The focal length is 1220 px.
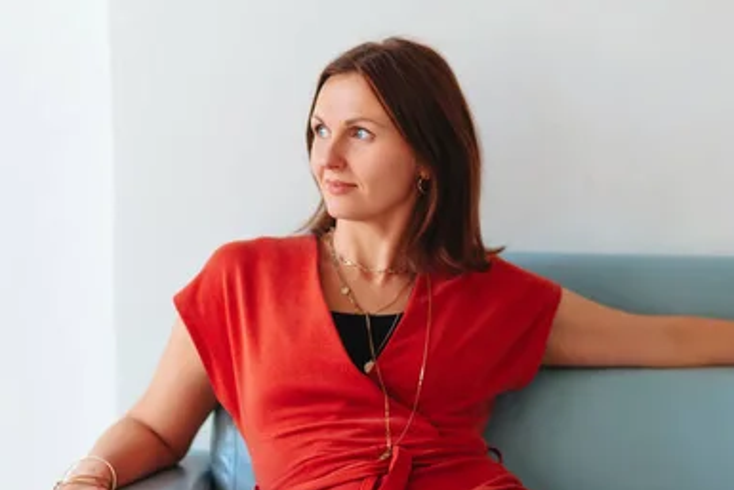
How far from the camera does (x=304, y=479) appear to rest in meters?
1.69

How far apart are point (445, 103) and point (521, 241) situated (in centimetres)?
42

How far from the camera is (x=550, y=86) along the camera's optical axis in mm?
2055

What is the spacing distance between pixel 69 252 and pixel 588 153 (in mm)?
904

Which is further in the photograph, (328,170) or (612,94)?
(612,94)

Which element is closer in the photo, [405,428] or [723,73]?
[405,428]

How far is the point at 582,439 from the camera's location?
5.99 feet

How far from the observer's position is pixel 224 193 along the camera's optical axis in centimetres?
201

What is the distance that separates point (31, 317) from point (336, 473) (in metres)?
0.71

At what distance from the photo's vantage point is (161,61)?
6.47ft

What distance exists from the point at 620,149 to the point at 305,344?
0.70 metres

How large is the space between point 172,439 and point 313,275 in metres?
0.31

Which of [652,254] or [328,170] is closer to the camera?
[328,170]

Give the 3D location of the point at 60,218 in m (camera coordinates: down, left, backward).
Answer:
(-0.05, 0.52, -2.09)

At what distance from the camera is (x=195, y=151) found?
6.55ft

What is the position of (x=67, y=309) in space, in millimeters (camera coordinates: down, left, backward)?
(111, 514, -2111)

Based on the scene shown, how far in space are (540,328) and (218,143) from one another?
0.61 m

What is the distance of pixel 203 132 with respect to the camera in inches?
78.5

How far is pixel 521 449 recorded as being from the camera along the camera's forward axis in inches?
72.1

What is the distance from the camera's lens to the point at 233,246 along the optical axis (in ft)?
5.90

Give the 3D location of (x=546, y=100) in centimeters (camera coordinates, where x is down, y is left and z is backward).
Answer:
(-25, -30, -206)
